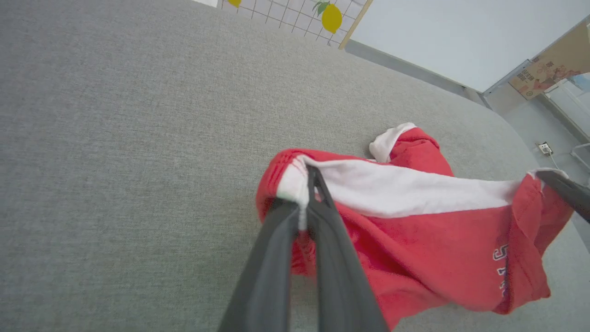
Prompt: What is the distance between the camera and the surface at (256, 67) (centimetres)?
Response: 25.9 centimetres.

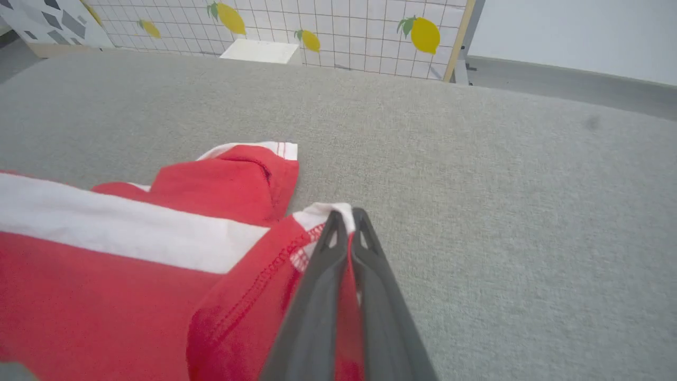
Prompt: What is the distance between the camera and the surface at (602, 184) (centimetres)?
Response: 21.1 centimetres.

